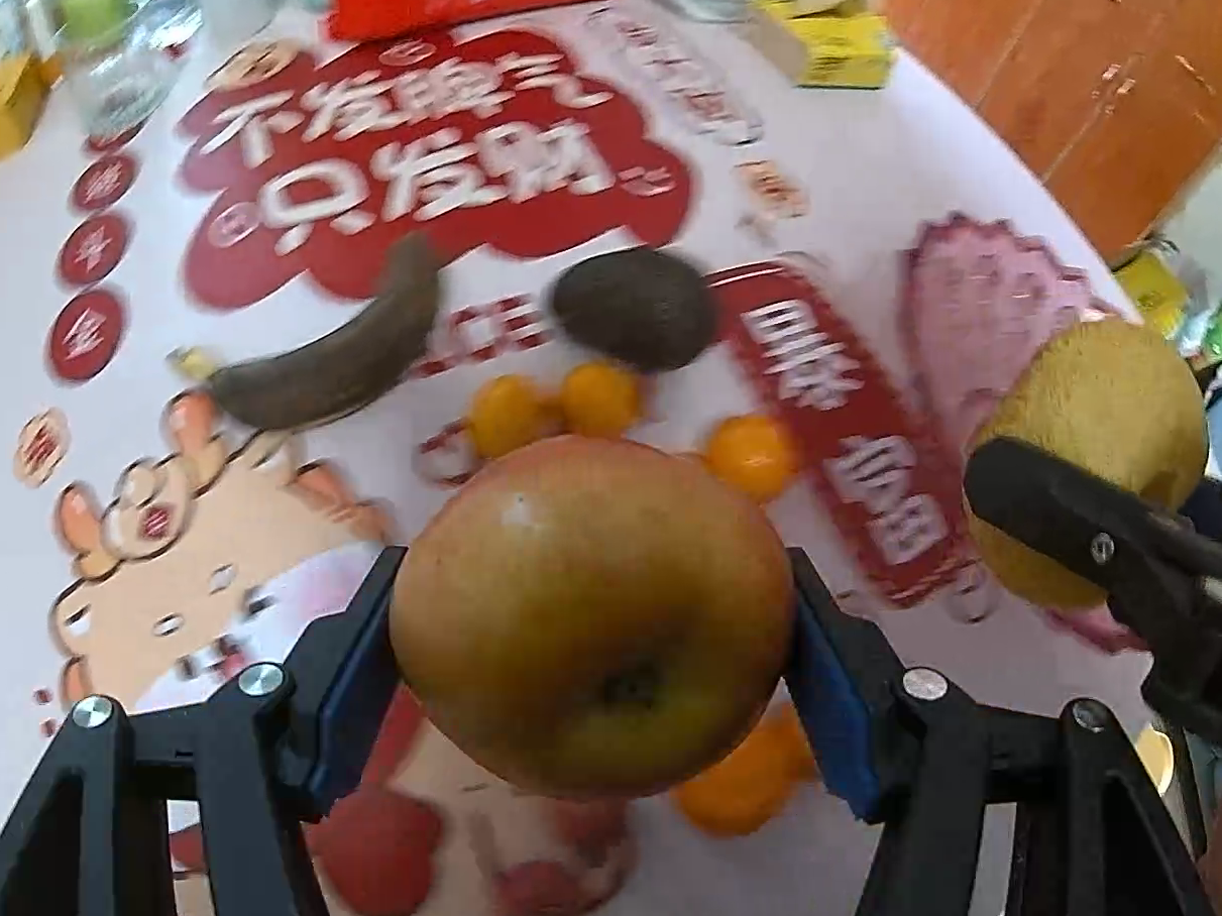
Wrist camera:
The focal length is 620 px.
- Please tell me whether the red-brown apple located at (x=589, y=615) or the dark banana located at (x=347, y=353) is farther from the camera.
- the dark banana
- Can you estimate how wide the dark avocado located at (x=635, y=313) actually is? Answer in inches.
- about 2.9 in
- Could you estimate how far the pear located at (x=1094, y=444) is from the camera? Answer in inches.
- about 3.7 in
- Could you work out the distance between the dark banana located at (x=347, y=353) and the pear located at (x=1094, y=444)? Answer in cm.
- about 25.4 cm
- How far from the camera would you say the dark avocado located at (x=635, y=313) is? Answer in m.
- about 0.267 m
